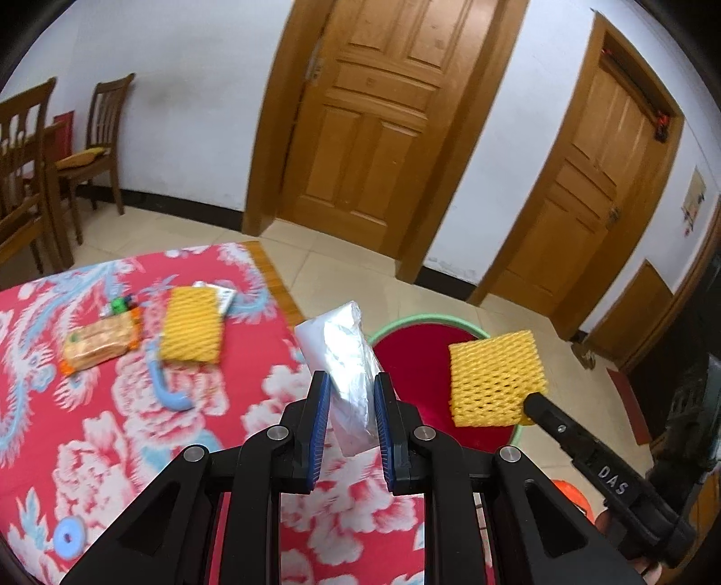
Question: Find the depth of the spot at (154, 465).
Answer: It's roughly 14.8 cm from the lens.

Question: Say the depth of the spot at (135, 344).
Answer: The depth is 20.7 cm.

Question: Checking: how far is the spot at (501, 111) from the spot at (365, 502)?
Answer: I'd say 139.4 cm.

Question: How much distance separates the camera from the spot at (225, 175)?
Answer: The spot at (225, 175) sits about 122.9 cm away.

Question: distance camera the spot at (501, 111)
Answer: That's 87.2 cm.

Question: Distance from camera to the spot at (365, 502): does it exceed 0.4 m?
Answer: No.

